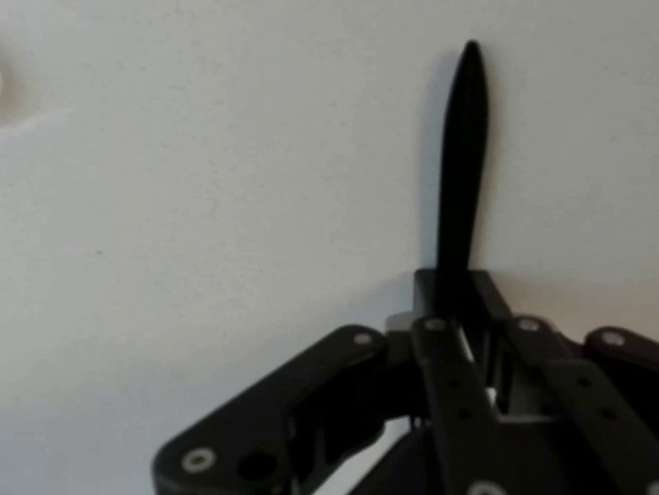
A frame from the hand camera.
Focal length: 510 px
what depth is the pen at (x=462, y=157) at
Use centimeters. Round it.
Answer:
15 centimeters.
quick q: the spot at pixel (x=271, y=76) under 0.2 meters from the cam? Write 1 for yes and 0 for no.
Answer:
1
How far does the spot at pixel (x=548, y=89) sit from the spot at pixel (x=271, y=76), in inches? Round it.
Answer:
3 inches.
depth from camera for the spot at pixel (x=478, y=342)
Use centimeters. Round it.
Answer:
15 centimeters.
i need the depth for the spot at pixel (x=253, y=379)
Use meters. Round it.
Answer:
0.19 meters.
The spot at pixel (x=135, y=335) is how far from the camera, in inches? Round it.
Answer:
7 inches.
